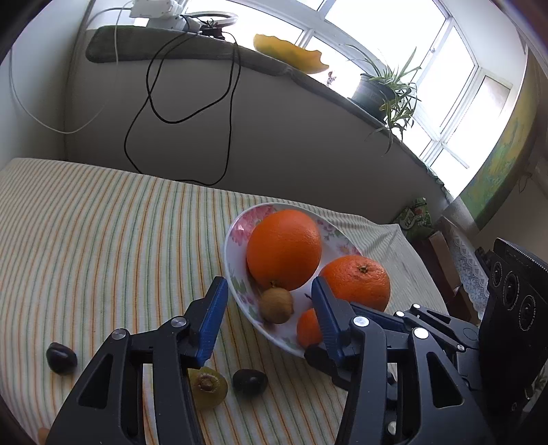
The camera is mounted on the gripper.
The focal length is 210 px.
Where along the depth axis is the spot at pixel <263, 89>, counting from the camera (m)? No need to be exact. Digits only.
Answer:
0.36
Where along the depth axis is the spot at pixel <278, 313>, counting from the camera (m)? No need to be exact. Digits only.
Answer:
0.14
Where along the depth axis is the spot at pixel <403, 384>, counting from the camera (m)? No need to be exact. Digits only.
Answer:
0.05
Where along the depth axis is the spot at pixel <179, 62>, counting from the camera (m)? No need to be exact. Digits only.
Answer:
0.27
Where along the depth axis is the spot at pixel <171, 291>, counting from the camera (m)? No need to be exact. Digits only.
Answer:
0.15
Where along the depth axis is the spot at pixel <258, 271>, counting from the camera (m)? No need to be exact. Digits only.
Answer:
0.17
